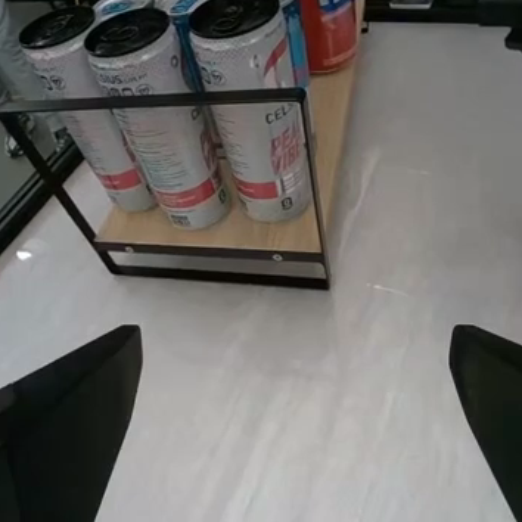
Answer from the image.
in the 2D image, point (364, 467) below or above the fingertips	below
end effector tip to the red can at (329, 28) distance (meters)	0.41
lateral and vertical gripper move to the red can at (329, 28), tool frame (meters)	0.07 right and 0.11 up
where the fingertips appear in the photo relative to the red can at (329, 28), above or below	below
